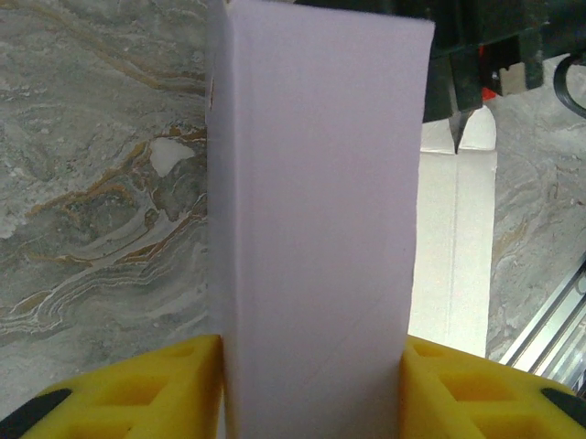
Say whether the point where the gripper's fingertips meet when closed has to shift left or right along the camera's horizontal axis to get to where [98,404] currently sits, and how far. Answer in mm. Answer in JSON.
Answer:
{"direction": "left", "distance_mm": 35}

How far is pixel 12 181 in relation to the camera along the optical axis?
15.9 centimetres

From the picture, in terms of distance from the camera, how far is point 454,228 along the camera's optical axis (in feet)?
0.887

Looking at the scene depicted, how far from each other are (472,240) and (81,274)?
0.264m

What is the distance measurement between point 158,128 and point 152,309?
0.094 meters

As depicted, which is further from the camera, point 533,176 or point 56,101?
point 533,176

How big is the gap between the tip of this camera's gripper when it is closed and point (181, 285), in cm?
11.9

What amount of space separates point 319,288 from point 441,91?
0.094 meters

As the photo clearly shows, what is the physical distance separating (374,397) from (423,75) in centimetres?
6.3

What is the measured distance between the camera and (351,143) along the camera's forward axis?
0.063 m

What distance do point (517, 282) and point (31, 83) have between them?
0.365 m

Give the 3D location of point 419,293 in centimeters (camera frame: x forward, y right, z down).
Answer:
(26.1, 8.9, 5.3)

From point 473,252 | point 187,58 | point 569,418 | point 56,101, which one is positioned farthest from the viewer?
point 473,252

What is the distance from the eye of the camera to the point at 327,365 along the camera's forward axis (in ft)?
0.223

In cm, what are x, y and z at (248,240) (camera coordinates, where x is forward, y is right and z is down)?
(6.1, -0.8, 0.3)

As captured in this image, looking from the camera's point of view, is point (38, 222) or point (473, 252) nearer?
point (38, 222)

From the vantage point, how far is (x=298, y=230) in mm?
63

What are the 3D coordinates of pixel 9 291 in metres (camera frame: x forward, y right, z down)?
(0.162, -0.131, 0.033)

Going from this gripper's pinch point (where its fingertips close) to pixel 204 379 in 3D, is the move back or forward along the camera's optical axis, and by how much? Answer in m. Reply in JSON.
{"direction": "back", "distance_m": 0.017}

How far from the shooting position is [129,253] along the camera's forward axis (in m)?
0.181

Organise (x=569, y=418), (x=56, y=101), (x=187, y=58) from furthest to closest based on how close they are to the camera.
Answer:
(x=187, y=58) → (x=56, y=101) → (x=569, y=418)

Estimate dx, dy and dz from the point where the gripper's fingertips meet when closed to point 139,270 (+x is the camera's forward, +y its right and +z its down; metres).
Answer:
(0.091, -0.082, -0.009)

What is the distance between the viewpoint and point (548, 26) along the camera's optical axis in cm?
12.3

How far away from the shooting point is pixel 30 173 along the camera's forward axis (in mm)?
162

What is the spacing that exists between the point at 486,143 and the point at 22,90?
0.974 ft

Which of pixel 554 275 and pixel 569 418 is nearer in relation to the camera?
pixel 569 418

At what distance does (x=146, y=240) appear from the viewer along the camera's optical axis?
0.184 m
